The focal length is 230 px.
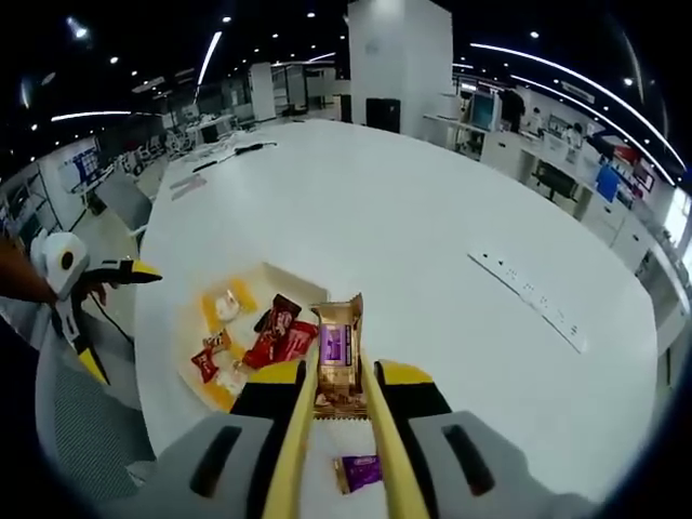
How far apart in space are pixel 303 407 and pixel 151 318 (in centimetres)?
37.9

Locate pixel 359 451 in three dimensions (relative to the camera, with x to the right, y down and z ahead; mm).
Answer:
(17, 188, 169)

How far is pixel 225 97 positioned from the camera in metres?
4.302

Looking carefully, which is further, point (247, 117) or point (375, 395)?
point (247, 117)

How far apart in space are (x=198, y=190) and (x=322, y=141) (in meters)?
0.601

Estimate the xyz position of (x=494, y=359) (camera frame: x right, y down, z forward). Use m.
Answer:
(0.196, 0.125, 0.226)

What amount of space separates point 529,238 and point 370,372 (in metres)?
0.540

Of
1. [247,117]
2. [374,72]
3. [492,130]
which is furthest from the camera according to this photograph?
[247,117]

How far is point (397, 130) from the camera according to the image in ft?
7.804

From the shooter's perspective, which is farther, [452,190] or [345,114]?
[345,114]

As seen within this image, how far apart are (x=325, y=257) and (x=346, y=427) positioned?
0.844ft

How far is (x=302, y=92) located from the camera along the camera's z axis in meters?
4.990

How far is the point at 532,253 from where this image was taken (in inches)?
14.36

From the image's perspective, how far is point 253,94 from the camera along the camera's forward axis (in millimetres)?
4534

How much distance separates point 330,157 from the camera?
755 mm

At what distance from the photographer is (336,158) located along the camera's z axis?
0.746 meters

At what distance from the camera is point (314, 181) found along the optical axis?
0.600 meters
